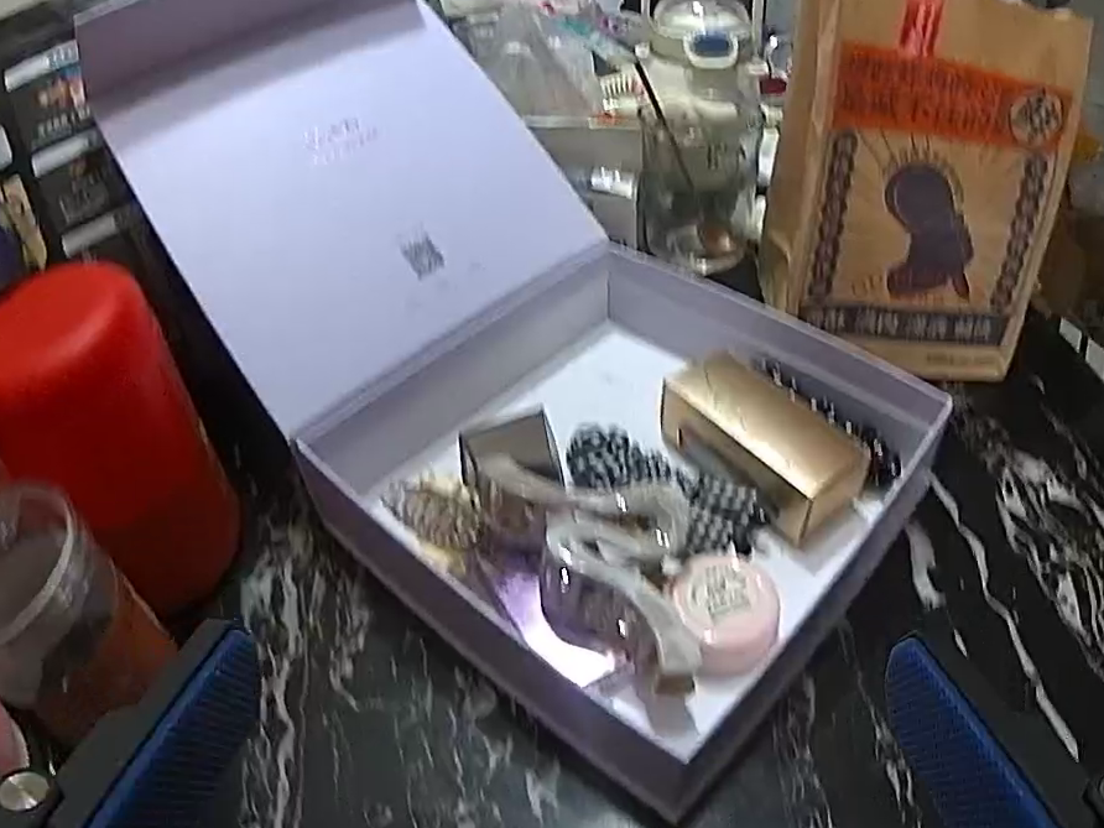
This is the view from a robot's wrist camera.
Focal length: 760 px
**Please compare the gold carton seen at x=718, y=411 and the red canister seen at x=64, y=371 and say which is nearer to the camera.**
the red canister

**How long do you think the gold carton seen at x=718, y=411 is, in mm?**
106 millimetres

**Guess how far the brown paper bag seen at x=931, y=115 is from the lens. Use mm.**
327 millimetres

